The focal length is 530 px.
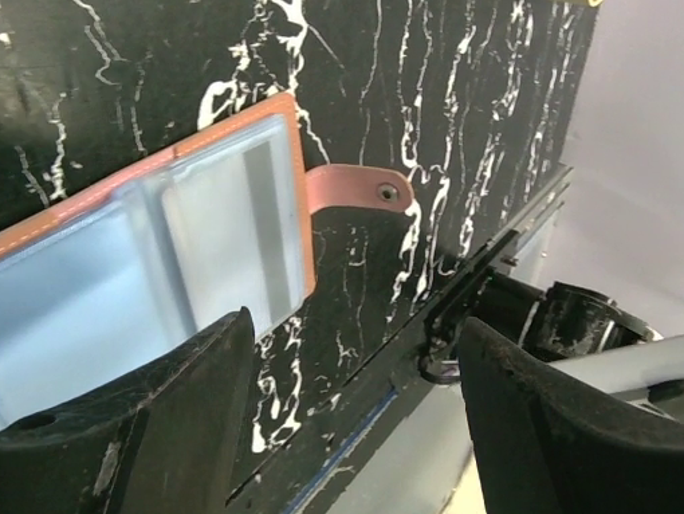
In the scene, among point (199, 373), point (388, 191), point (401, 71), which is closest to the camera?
point (199, 373)

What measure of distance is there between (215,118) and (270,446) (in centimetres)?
19.4

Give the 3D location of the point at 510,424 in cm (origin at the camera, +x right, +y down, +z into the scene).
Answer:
(3.0, 3.0, 9.4)

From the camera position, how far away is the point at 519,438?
0.290 ft

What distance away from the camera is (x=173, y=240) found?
0.174 meters

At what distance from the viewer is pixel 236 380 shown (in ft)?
0.429

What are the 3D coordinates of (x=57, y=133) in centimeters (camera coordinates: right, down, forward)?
(-7.6, -3.3, 14.2)

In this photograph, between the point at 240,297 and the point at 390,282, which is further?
the point at 390,282

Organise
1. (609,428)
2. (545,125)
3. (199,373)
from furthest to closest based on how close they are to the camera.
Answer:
1. (545,125)
2. (199,373)
3. (609,428)

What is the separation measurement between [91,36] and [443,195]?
27.5cm

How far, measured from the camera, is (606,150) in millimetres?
653

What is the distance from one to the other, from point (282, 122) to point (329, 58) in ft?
0.141

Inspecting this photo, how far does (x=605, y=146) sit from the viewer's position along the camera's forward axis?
0.651m

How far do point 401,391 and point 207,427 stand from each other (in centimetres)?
36.8

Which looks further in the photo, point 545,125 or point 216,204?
point 545,125

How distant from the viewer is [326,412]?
13.75 inches

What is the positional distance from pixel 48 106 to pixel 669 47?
0.635 meters

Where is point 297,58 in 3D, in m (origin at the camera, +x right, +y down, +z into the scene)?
(-0.017, -0.077, 0.205)

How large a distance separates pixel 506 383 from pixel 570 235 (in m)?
0.710

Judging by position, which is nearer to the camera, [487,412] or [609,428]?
[609,428]

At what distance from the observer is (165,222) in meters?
0.169

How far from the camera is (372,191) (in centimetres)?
24.1

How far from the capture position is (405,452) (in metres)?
0.546
